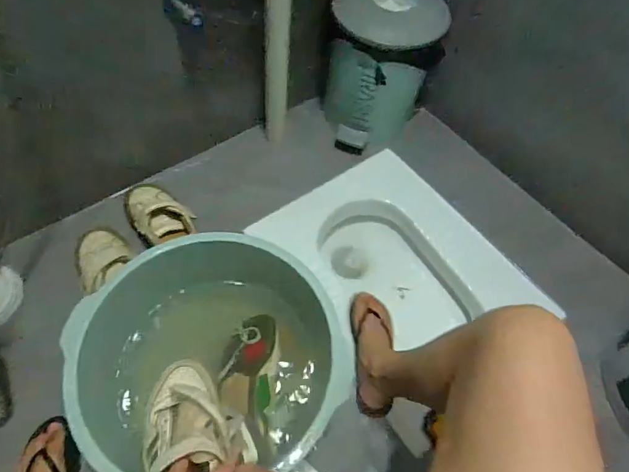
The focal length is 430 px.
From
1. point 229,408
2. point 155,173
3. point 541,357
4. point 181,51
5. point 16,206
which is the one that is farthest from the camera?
point 155,173

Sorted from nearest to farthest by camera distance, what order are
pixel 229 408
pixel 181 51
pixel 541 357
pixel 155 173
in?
pixel 541 357
pixel 229 408
pixel 181 51
pixel 155 173

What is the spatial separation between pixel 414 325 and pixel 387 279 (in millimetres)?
126

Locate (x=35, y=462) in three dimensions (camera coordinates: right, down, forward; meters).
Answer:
(-0.433, 0.350, 0.672)

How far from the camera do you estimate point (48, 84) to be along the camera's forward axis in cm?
81.9

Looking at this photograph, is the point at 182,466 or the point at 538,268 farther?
the point at 538,268

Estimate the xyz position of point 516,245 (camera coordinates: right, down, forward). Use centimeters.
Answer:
(53.4, 2.3, 115.8)

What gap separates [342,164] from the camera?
1.144 m

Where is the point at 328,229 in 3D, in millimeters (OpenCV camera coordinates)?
(33, -16, 1079)

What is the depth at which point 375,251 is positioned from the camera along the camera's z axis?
1082mm

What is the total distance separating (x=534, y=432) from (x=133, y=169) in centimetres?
92.9

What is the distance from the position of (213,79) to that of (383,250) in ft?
1.899

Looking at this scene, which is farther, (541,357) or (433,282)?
(433,282)

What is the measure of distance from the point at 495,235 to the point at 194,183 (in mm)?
830

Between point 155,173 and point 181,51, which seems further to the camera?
point 155,173

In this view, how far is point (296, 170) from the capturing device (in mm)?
1153

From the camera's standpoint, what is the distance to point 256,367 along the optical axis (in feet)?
2.335

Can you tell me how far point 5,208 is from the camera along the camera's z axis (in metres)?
0.823

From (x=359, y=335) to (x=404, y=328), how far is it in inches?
9.56

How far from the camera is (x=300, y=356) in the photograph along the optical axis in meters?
0.771

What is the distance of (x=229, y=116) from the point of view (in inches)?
41.80

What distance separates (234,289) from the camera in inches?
30.12

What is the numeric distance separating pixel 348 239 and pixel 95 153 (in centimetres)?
62.0
